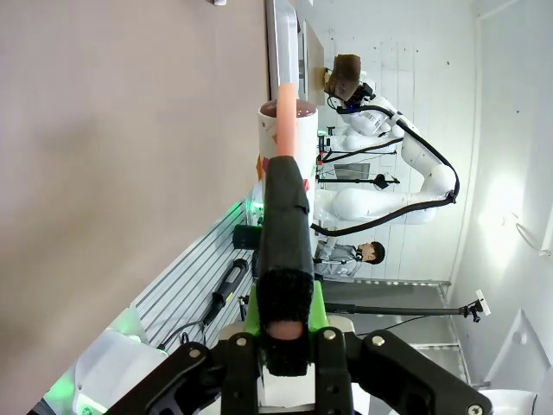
pixel (441,14) or the mug handle at (287,130) in front:
mug handle at (287,130)
depth to the table at (130,172) (millimetres):
288
measured depth of pixel (520,105) (millimetres):
2246
pixel (493,215) or pixel (177,367) in front:
pixel (177,367)
straight-line distance pixel (60,218) to the mug handle at (287,130) (millimetres):
187
pixel (92,297) depth (millimetres):
241
depth order pixel (179,198) vs pixel (60,218) - farther:
pixel (179,198)
